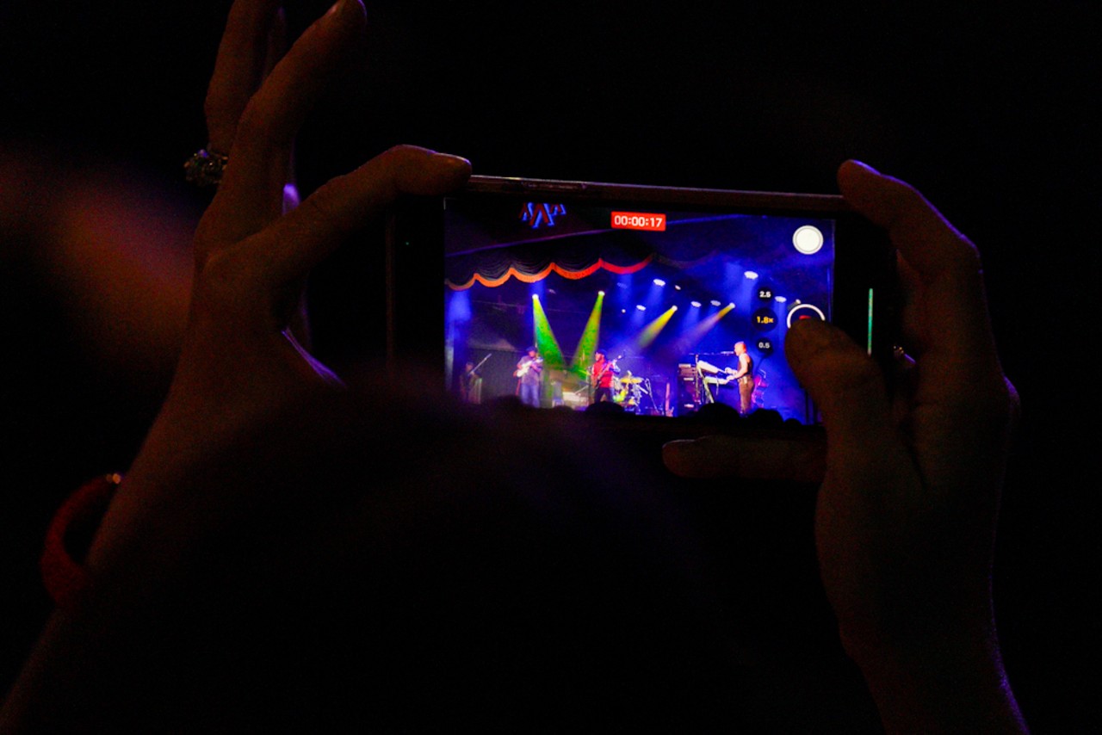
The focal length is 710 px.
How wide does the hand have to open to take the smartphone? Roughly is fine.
68 mm.
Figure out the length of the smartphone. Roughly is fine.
153 mm.
